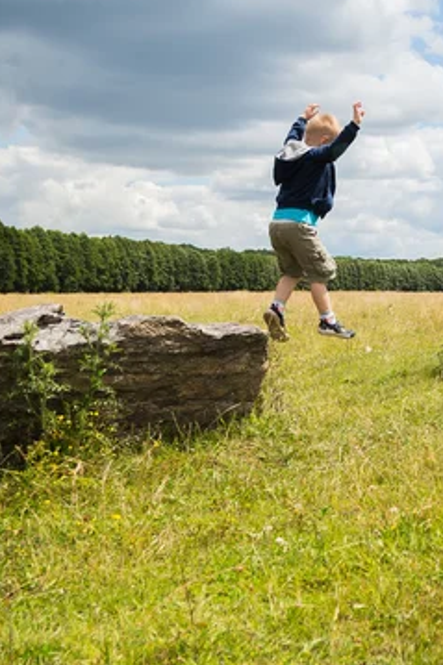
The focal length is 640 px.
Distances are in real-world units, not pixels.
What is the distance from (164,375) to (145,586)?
2.57 meters

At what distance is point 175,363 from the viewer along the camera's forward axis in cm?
612

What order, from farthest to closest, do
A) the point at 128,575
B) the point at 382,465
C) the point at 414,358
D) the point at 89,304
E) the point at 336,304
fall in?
1. the point at 89,304
2. the point at 336,304
3. the point at 414,358
4. the point at 382,465
5. the point at 128,575

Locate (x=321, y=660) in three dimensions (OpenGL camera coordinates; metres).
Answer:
(0.46, -1.50, -3.00)

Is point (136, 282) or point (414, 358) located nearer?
point (414, 358)

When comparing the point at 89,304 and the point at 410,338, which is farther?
the point at 89,304

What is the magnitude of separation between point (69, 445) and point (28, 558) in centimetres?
144

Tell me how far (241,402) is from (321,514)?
7.17 feet

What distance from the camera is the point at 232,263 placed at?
69.2 metres

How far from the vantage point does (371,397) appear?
7.10 metres

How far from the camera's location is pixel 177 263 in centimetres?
6448

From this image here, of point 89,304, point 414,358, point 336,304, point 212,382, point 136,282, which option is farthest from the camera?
point 136,282

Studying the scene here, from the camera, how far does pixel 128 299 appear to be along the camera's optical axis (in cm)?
1776

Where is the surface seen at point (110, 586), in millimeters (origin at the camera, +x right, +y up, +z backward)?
(-636, -1461, -3805)

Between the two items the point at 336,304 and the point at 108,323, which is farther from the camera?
the point at 336,304

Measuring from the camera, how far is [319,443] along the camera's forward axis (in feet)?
19.1

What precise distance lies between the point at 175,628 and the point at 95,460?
8.05 feet

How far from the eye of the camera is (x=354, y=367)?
8373 millimetres

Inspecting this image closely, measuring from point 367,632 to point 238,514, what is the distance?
63.9 inches

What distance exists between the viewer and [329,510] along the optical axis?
4455mm

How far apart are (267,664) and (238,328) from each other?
146 inches

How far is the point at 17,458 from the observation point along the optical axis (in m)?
5.60

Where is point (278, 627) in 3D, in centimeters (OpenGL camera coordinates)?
(29, -146, -326)
